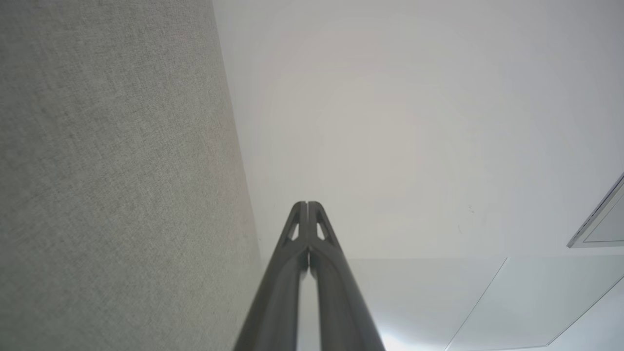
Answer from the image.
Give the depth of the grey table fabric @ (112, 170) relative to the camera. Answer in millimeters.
About 156 mm
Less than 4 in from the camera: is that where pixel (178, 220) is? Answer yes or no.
No
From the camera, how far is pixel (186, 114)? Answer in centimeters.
About 24 cm
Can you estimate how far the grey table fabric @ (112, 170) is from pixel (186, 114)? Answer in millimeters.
About 100 mm
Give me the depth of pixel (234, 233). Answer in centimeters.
About 34 cm
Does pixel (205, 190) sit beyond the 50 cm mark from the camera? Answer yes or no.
No
